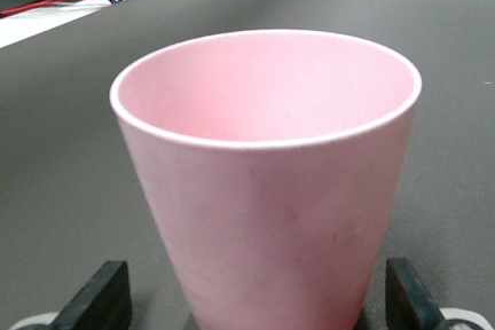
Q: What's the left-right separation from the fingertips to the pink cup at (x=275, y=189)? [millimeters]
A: Best guess: 8mm right.
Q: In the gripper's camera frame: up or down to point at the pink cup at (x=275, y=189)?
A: In the picture, up.
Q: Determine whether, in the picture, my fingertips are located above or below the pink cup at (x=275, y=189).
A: The fingertips appear below the pink cup at (x=275, y=189) in the picture.
